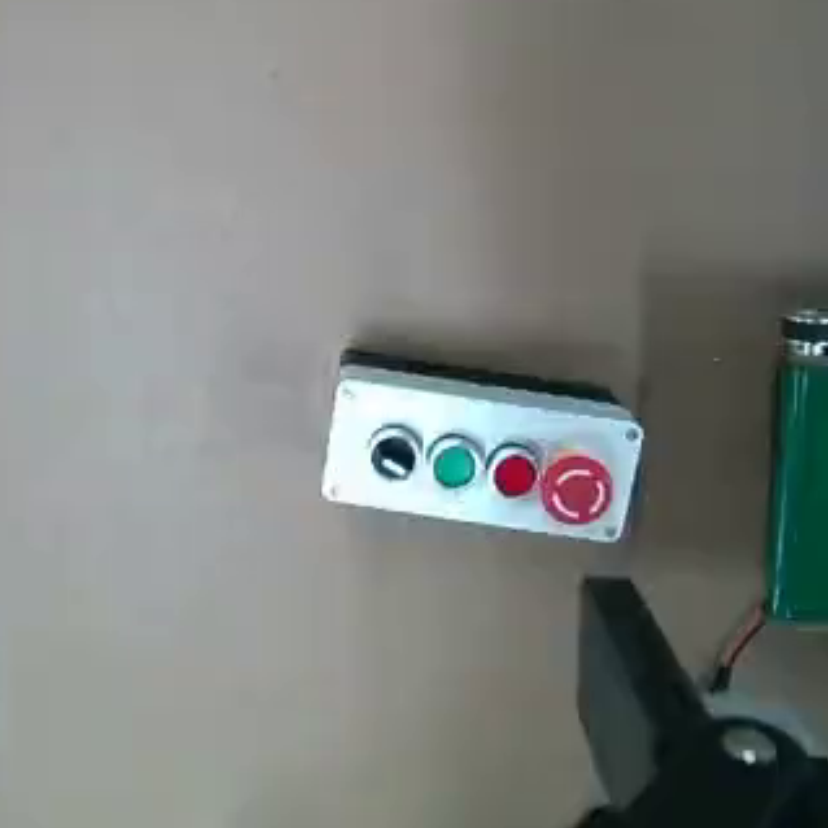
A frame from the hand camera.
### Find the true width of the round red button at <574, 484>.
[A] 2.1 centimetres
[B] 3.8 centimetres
B

